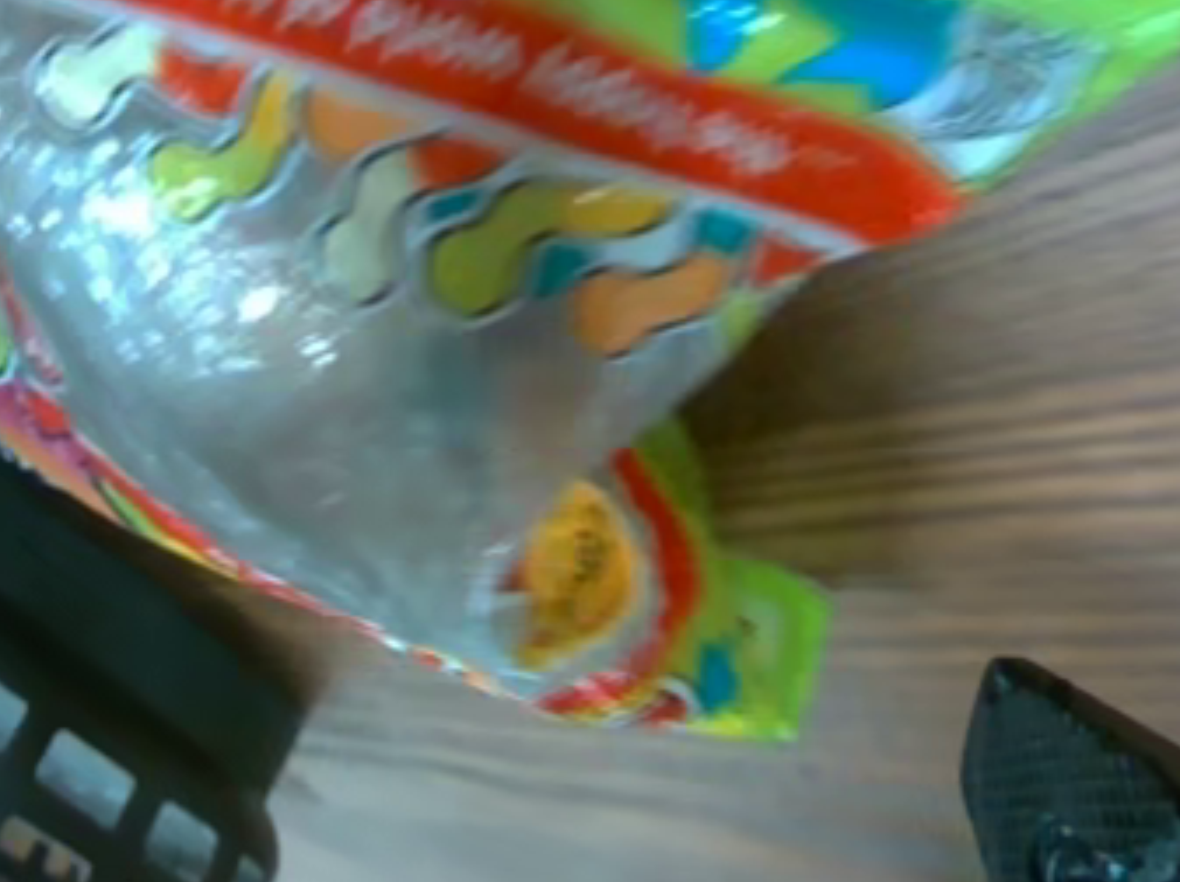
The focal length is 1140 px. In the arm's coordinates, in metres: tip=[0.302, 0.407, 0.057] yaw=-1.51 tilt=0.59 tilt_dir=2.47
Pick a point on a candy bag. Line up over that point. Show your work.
Candy bag: pixel (379, 61)
Where the gripper would land: (522, 550)
Offset right in the picture ≈ -0.016 m
Offset up in the picture ≈ 0.045 m
Picture right, in the arm's axes = (cos(yaw), sin(yaw)) = (cos(-1.51), sin(-1.51)) = (0.061, -0.998)
Picture up, in the arm's axes = (-sin(yaw), cos(yaw)) = (0.998, 0.061)
Move = offset right * picture right + offset up * picture up = -0.016 * (0.061, -0.998) + 0.045 * (0.998, 0.061) = (0.044, 0.019) m
Goal = tip + move = (0.302, 0.407) + (0.044, 0.019) = (0.346, 0.426) m
Distance to move = sqrt(0.044^2 + 0.019^2) = 0.048 m
Lined up before moving (within 0.02 m)? 0.048 >= 0.02, so no
